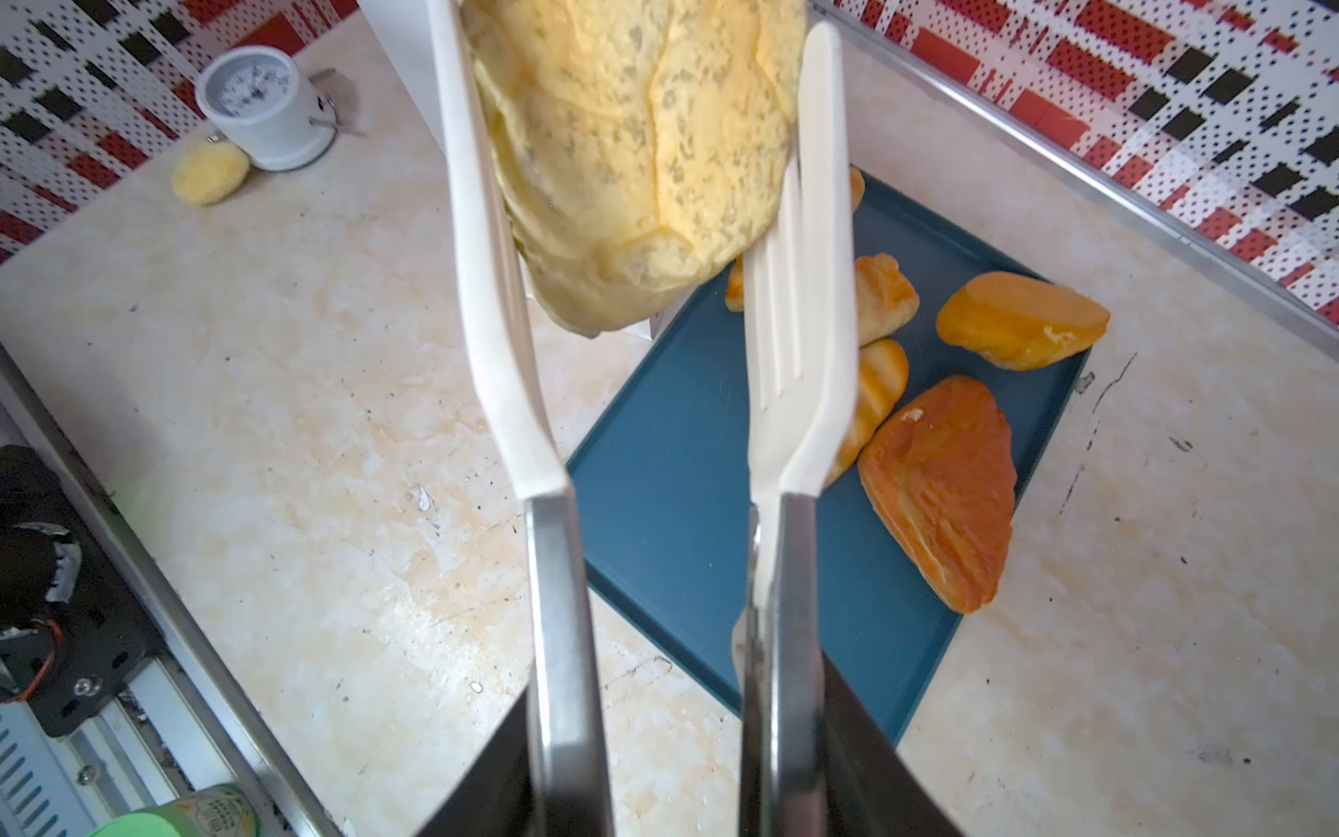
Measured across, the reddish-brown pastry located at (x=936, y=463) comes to 0.086 m.
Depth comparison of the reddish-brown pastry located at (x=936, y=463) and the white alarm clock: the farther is the white alarm clock.
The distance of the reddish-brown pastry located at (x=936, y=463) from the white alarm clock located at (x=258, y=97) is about 0.601 m.
